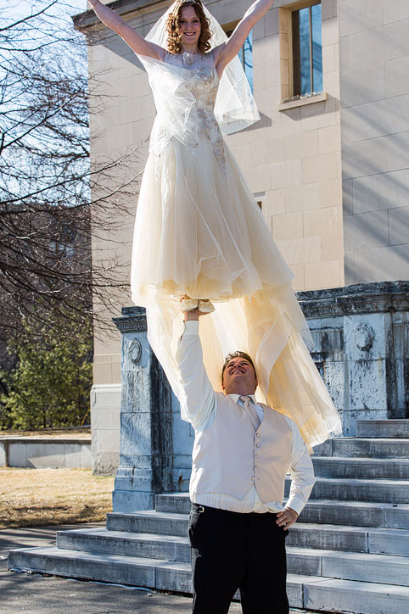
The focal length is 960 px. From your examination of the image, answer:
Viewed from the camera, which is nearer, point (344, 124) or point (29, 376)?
point (344, 124)

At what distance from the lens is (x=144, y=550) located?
897 centimetres

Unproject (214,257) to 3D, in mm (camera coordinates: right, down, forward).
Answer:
(51, -256, 4987)

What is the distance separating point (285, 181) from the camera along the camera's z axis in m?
16.9

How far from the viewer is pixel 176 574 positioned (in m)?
8.13

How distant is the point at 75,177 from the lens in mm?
14395

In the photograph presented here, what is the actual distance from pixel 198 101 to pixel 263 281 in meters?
1.05

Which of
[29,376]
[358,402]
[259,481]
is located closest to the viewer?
[259,481]

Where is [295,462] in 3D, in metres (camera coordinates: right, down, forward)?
(0.49, 0.84, 5.17)

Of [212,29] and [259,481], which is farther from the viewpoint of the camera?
[212,29]

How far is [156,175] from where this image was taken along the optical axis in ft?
17.0

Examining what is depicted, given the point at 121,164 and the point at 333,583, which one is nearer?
the point at 333,583

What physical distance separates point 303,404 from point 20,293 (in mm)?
9831

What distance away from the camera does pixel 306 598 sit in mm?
7283

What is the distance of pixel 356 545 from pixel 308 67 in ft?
36.7

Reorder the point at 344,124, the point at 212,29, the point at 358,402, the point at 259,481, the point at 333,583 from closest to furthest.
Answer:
the point at 259,481 → the point at 212,29 → the point at 333,583 → the point at 358,402 → the point at 344,124

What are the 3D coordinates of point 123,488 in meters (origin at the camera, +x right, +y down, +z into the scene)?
(-0.92, 2.06, 10.85)

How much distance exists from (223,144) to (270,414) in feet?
4.99

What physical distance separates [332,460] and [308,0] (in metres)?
10.2

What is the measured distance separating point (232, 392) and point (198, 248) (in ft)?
2.61

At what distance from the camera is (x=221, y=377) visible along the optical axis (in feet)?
17.8

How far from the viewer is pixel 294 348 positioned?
5440 millimetres

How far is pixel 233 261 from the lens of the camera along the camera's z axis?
5043mm
